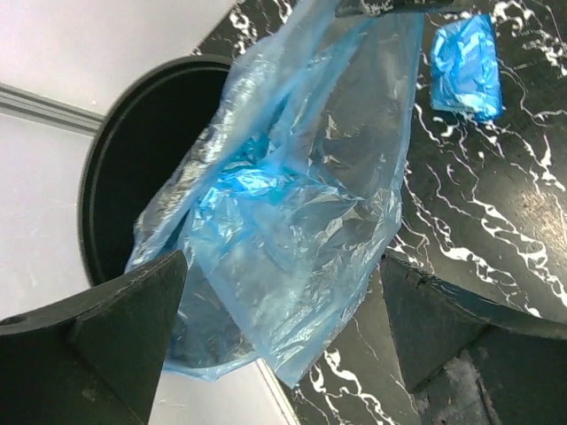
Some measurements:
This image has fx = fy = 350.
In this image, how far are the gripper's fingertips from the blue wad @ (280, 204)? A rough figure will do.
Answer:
0.07 metres
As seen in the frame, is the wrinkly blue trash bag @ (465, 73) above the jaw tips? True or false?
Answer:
true
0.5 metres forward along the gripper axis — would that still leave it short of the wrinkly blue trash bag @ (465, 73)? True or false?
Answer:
false
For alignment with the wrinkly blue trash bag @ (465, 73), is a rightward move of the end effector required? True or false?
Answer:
true
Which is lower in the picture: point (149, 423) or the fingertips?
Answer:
point (149, 423)
